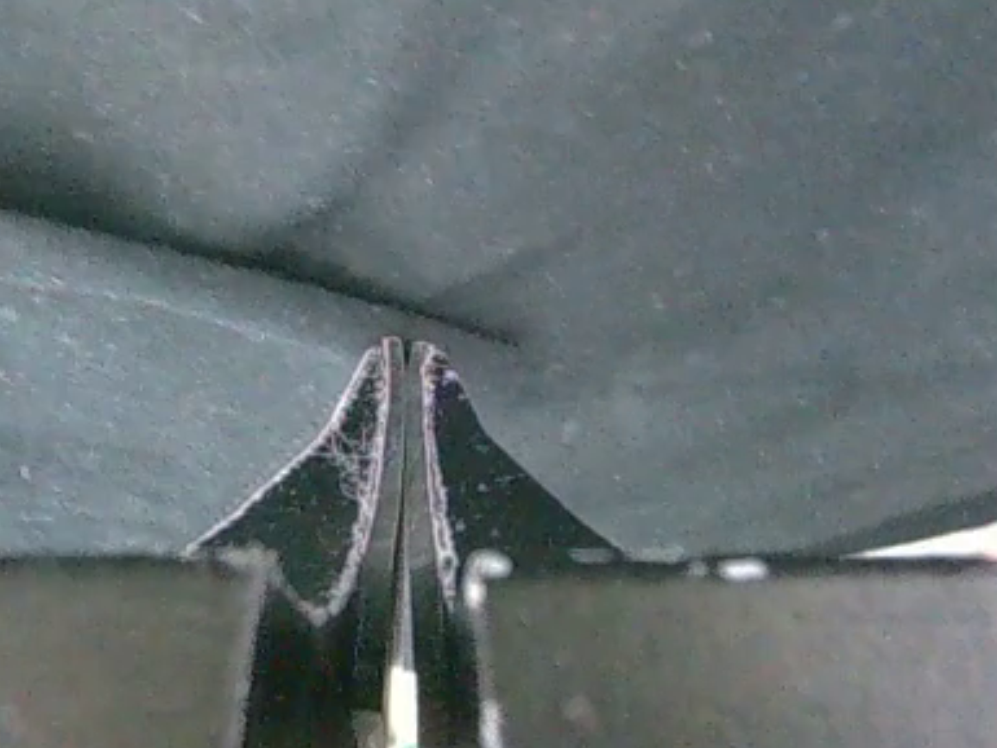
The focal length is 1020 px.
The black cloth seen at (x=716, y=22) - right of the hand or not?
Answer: Yes.
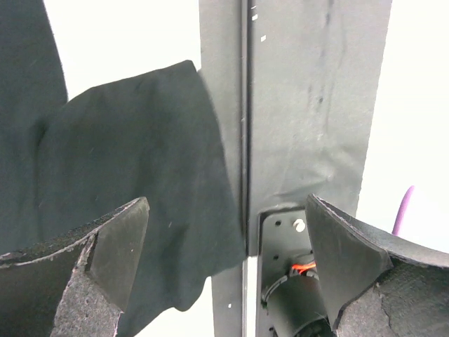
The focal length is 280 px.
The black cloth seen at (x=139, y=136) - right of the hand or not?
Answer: No.
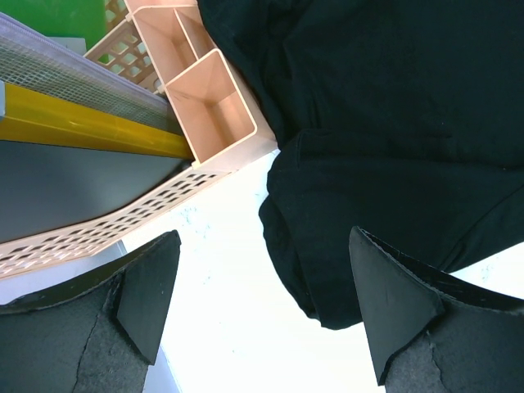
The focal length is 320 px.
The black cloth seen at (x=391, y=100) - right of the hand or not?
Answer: Yes.
